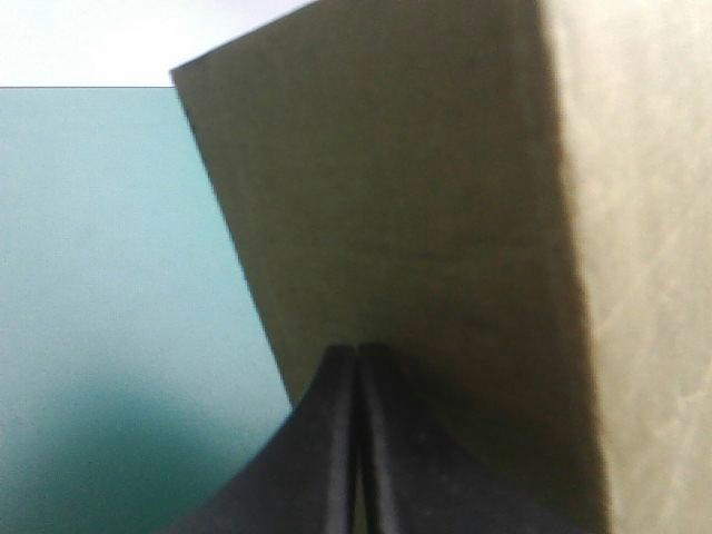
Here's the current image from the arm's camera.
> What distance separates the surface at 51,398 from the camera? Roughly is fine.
~37 centimetres
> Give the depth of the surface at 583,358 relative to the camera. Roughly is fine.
~8 centimetres
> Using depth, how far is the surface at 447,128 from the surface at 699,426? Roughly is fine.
~8 centimetres
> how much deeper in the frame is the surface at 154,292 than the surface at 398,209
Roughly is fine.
~37 centimetres
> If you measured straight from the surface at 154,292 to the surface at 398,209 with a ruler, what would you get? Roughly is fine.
~41 centimetres
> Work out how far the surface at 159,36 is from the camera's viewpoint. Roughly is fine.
~70 centimetres
